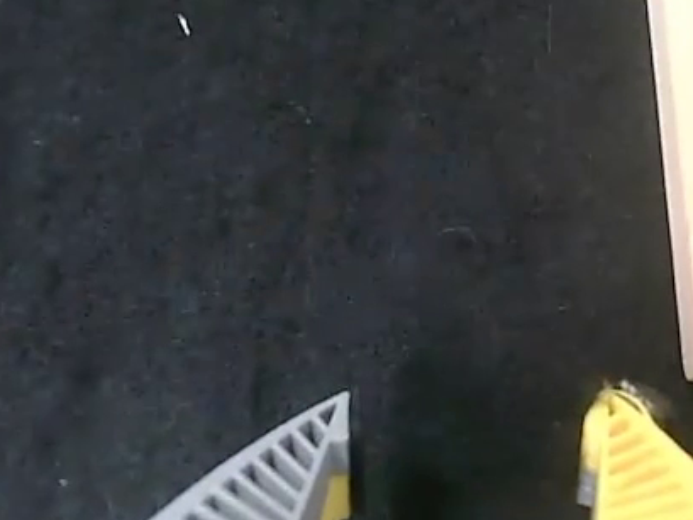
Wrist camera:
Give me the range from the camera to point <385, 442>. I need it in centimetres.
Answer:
Around 13.7cm.
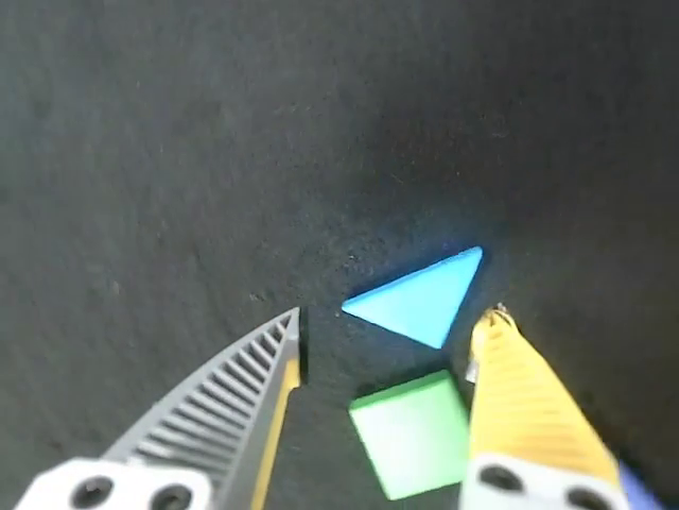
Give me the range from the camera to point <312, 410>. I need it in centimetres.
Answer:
Around 16.2cm.
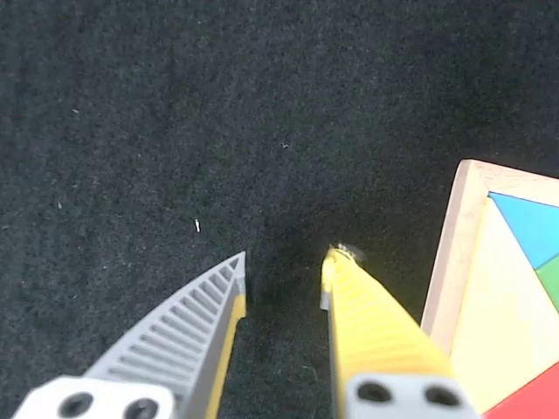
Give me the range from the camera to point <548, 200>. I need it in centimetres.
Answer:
Around 14.6cm.
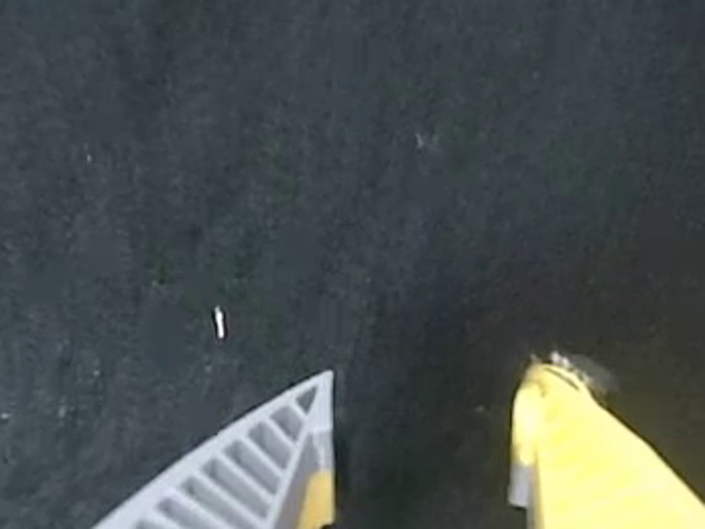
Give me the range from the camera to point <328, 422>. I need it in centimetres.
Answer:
Around 12.2cm.
